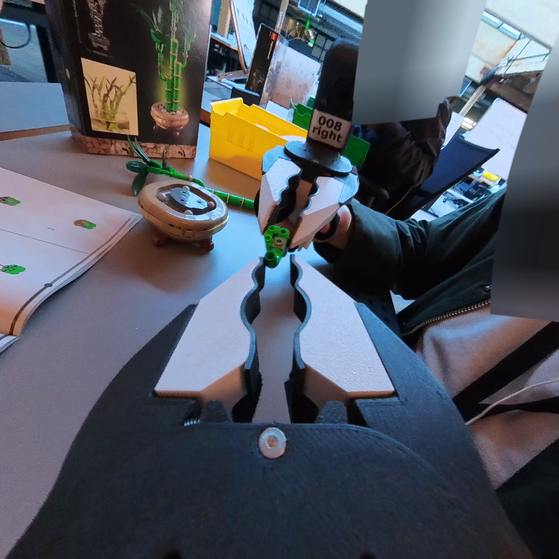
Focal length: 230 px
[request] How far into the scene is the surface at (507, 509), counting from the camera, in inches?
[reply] About 6.5 inches
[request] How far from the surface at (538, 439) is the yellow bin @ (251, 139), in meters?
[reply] About 0.574 meters
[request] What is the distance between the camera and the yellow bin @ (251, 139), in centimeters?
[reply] About 48.7 centimeters
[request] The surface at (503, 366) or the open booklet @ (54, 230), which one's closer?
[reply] The surface at (503, 366)
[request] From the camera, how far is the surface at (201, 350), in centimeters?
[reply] About 7.5 centimeters
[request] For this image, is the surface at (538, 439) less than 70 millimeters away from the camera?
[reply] No
